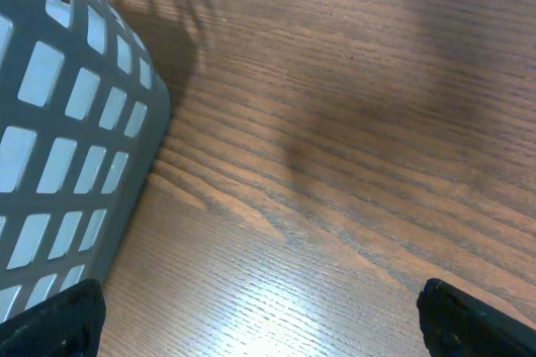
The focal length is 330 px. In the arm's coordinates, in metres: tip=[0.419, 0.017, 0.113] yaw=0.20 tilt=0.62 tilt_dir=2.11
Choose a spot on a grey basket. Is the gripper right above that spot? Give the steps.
Grey basket: pixel (52, 101)
Spot straight below the gripper: (297, 258)
Gap right in the image ~ -0.080 m
Gap up in the image ~ 0.066 m
Image right, in the arm's axes = (cos(yaw), sin(yaw)) = (cos(0.20), sin(0.20)) = (0.980, 0.199)
Image up, in the arm's axes = (-sin(yaw), cos(yaw)) = (-0.199, 0.980)
Move = gap right * image right + gap up * image up = -0.080 * (0.980, 0.199) + 0.066 * (-0.199, 0.980) = (-0.092, 0.049) m
New position = tip + move = (0.419, 0.017) + (-0.092, 0.049) = (0.327, 0.066) m
Distance to move = sqrt((-0.092)**2 + 0.049**2) = 0.104 m
Lined up (within 0.02 m)? 0.104 >= 0.02, so no
